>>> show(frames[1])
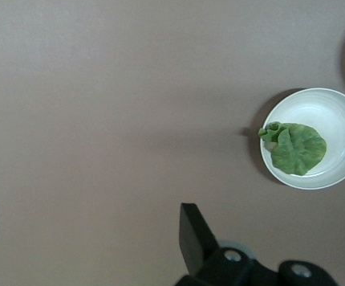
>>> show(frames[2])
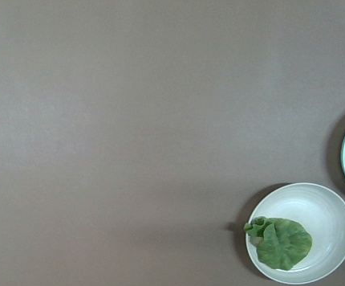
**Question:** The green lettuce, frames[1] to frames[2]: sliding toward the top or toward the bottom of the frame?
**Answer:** toward the bottom

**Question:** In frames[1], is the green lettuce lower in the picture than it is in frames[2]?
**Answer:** no

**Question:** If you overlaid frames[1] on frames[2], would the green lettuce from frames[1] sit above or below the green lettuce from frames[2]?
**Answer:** above

